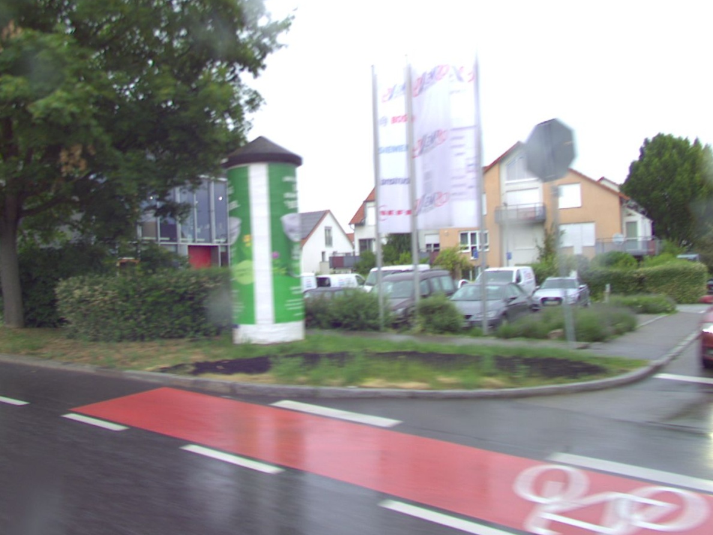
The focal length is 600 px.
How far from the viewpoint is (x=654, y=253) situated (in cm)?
4145

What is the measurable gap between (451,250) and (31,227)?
1293 inches

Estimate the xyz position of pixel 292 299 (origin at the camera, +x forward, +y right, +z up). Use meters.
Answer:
(9.79, -1.06, -0.52)

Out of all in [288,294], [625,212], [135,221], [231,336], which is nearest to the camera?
[288,294]

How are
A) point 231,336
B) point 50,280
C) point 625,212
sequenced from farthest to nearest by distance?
1. point 625,212
2. point 50,280
3. point 231,336

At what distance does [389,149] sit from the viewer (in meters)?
15.1

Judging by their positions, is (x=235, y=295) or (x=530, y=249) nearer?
(x=235, y=295)

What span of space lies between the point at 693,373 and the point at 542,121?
159 inches

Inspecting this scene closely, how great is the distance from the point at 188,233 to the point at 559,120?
77.2ft

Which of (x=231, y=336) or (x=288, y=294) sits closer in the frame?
(x=288, y=294)

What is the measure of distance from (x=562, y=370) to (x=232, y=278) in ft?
16.7

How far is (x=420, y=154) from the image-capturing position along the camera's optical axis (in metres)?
14.6

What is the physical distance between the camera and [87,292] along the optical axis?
10.7 meters

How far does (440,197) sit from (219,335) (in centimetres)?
599

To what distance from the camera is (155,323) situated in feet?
35.2

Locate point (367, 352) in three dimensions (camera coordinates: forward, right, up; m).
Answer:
(8.51, 0.14, -1.17)

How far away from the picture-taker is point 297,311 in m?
9.89

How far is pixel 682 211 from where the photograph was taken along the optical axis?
179 feet

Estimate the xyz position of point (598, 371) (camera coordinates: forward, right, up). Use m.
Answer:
(7.96, 3.02, -1.29)

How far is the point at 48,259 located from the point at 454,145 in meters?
9.89

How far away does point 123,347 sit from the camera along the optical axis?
999cm

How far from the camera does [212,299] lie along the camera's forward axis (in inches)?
445
